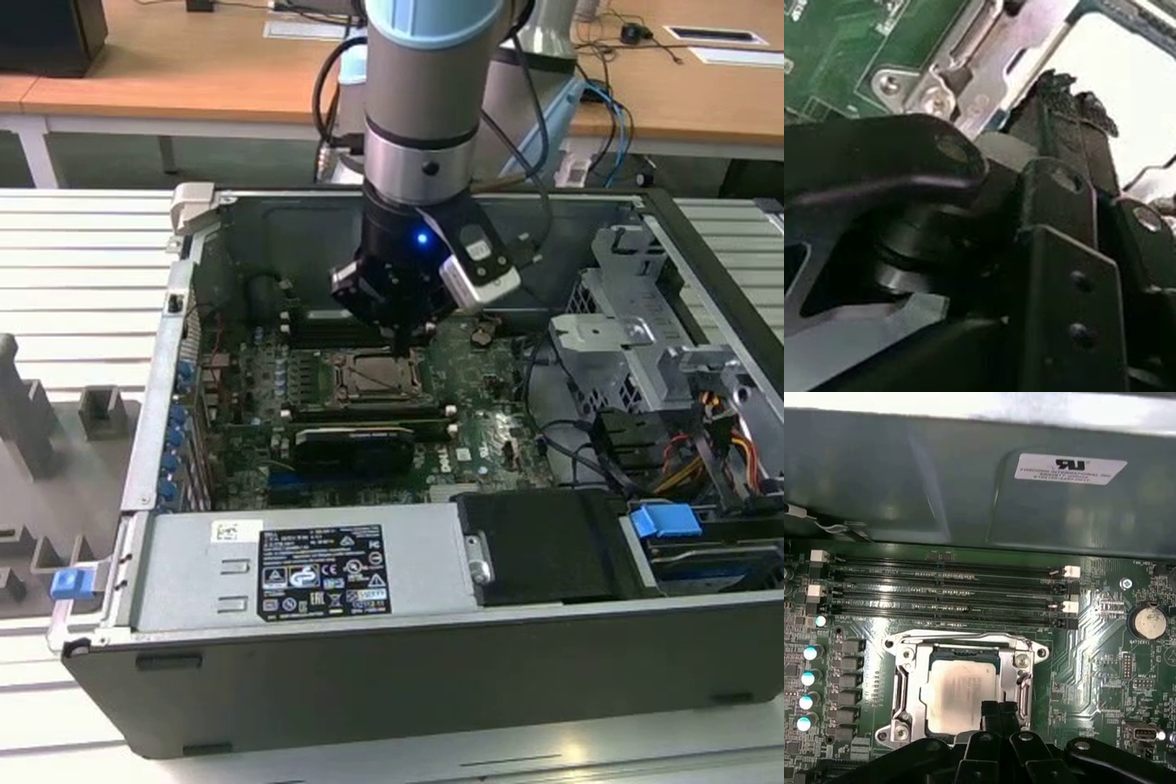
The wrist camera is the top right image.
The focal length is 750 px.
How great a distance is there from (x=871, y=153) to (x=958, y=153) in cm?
1.8

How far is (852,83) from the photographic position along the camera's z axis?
0.650 feet

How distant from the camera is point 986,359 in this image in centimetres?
8.3

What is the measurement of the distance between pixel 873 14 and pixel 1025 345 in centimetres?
12.8

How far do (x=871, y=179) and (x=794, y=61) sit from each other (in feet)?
0.36

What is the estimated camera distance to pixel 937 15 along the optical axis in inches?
7.28

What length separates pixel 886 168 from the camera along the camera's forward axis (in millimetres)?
99

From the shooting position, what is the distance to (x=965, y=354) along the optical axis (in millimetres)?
82

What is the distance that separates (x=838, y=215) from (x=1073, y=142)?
6.2cm

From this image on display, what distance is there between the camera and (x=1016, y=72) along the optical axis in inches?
7.24

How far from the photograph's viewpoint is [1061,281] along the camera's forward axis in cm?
9.1

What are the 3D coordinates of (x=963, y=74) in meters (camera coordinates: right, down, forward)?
(-0.004, -0.031, 0.188)

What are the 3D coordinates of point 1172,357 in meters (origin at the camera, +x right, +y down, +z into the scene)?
(0.024, 0.020, 0.092)

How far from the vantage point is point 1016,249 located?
0.326 ft

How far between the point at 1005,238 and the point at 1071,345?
1.35 inches

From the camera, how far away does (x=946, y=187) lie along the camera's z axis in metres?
0.11

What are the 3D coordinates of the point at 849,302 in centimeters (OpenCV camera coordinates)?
(-1.8, 1.5, 10.6)
